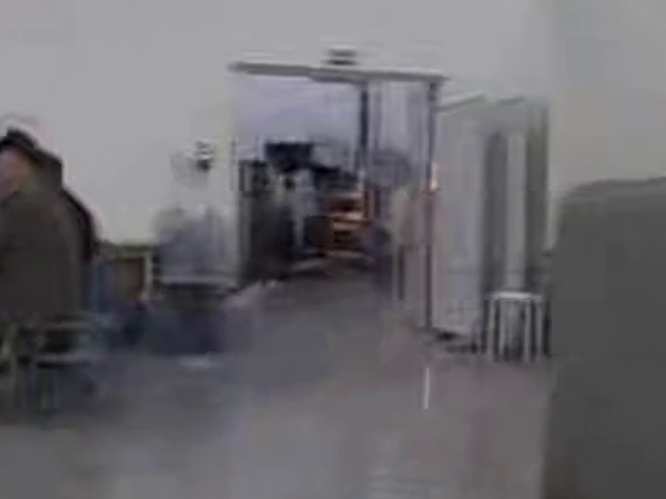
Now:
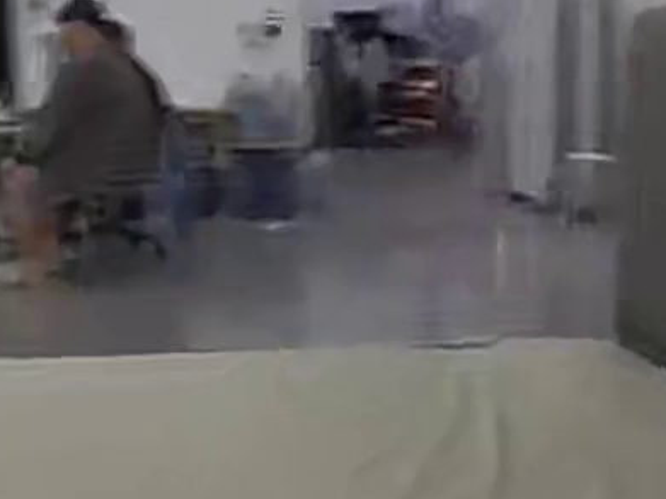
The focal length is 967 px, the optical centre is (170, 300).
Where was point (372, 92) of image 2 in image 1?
[299, 225]
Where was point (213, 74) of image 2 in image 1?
[145, 206]
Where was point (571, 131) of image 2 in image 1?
[496, 270]
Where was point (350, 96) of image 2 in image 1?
[277, 228]
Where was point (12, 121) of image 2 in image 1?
out of view
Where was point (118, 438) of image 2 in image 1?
out of view
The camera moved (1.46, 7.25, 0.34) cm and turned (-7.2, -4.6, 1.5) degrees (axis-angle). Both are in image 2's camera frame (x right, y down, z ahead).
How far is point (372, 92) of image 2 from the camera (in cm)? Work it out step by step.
In image 1: (299, 225)
Lens distortion: small
With the camera's turn undone = (299, 225) rotated by (7.2, 4.6, -1.5) degrees = (379, 94)
Parallax in x = 379 − 372 = 7 px, too small to triangulate
Depth ≈ 780.8 cm
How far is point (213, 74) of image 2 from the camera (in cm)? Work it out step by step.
In image 1: (145, 206)
Lens distortion: small
With the camera's turn undone = (145, 206) rotated by (7.2, 4.6, -1.5) degrees = (219, 81)
Parallax in y = 81 − 74 = 7 px, too small to triangulate
Depth ≈ 715.0 cm
